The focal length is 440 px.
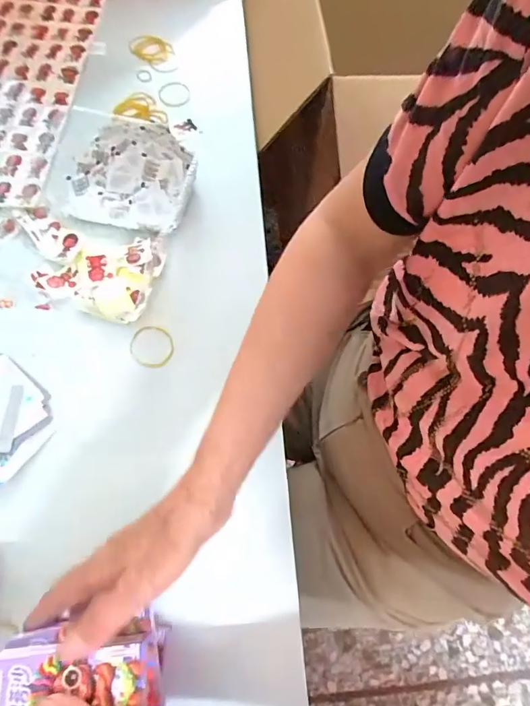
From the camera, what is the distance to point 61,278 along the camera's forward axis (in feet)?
1.500

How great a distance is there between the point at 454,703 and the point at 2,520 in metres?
0.993

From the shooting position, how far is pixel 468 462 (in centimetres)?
26.3

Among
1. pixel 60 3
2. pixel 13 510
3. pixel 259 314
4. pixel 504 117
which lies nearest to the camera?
pixel 504 117

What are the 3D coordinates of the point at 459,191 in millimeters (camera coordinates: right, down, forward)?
(106, -88, 240)

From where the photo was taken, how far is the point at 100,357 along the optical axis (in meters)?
0.426

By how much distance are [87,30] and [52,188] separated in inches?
11.51

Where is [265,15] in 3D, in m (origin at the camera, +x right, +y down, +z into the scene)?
(0.001, -0.563, 0.733)

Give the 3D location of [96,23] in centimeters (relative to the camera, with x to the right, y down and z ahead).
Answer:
(-24.0, -47.0, 62.8)

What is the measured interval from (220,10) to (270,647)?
846mm

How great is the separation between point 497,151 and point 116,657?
1.155 feet

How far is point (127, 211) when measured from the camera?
0.489 metres

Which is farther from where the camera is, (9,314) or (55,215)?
(55,215)

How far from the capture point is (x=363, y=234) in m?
0.304

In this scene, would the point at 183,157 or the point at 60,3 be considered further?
the point at 60,3

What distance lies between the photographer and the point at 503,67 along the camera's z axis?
0.664ft

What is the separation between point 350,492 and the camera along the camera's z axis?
1.465 feet

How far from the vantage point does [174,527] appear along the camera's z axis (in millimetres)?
272

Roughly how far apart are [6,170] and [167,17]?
1.387 feet

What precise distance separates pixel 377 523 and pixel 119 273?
35.6 cm

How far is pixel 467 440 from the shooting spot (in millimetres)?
270

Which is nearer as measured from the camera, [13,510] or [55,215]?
[13,510]

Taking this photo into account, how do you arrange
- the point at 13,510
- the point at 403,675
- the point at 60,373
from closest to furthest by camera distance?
the point at 13,510 → the point at 60,373 → the point at 403,675
